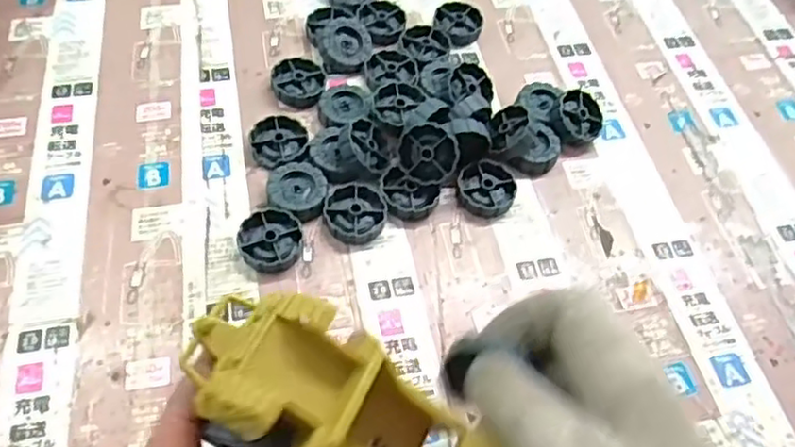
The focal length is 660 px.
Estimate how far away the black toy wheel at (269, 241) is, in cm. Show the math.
Endpoints: (236, 237), (302, 237)
Physical span: about 4.0 cm
Span in pixels = 302 - 236 = 66 px
Distance = focal length * physical span / span in pixels = 660 * 4.0 / 66 = 40.0 cm
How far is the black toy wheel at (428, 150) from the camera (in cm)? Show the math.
Endpoints: (397, 152), (460, 152)
Physical span: about 4.0 cm
Span in pixels = 460 - 397 = 63 px
Distance = focal length * physical span / span in pixels = 660 * 4.0 / 63 = 41.9 cm
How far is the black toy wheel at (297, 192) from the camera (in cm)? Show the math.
Endpoints: (266, 190), (328, 190)
Physical span: about 4.0 cm
Span in pixels = 328 - 266 = 62 px
Distance = focal length * physical span / span in pixels = 660 * 4.0 / 62 = 42.6 cm
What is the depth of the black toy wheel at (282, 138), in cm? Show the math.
Endpoints: (249, 141), (308, 141)
Physical span: about 4.0 cm
Span in pixels = 308 - 249 = 59 px
Distance = focal length * physical span / span in pixels = 660 * 4.0 / 59 = 44.7 cm
